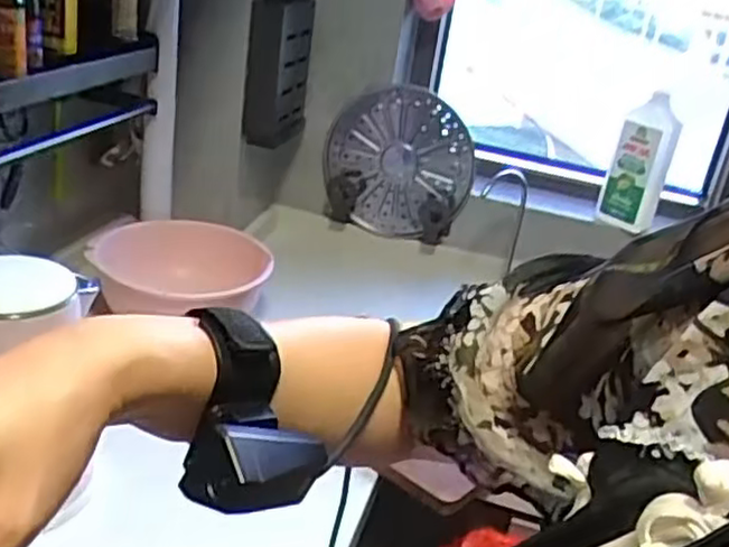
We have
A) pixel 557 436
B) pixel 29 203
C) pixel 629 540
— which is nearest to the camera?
pixel 629 540

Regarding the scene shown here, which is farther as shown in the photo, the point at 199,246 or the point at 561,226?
the point at 561,226

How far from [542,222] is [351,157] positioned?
1.083 feet

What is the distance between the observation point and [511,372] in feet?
1.185

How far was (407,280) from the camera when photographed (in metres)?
1.329

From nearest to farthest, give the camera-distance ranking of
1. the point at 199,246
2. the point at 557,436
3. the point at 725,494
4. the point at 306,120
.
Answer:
the point at 725,494
the point at 557,436
the point at 199,246
the point at 306,120

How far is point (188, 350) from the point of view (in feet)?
1.089

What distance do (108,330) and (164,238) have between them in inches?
30.96

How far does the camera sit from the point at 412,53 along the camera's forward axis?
4.057 feet

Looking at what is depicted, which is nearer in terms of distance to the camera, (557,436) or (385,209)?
(557,436)

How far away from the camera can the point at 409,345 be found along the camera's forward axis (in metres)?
0.420

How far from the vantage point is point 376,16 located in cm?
122.3

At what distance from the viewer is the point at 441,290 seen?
1.325 metres

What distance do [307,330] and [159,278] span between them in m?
0.711

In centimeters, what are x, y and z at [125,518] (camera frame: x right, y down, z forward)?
(-23.8, 24.4, 77.8)

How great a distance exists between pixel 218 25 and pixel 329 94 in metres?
0.224

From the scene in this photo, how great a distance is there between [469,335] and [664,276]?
10.3 cm

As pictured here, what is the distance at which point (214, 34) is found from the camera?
1.090m

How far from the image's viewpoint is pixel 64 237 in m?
1.122

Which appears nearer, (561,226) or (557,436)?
(557,436)

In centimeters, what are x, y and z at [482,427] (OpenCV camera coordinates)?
(5.4, 7.1, 36.0)

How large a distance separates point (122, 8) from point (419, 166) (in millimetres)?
549

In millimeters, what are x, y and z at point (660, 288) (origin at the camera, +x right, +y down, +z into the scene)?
(111, 6, 293)
